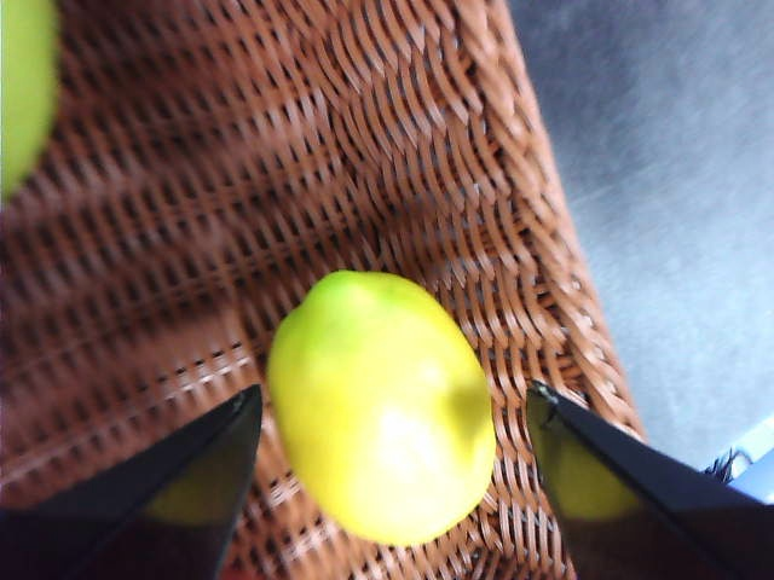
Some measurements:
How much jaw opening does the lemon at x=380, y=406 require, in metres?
My estimate is 0.054 m.

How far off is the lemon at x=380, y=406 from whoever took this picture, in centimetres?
Approximately 12.2 cm.

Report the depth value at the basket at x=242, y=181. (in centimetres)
About 16.4 cm.

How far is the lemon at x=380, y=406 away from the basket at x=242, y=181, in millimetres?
About 83 mm, straight-line.

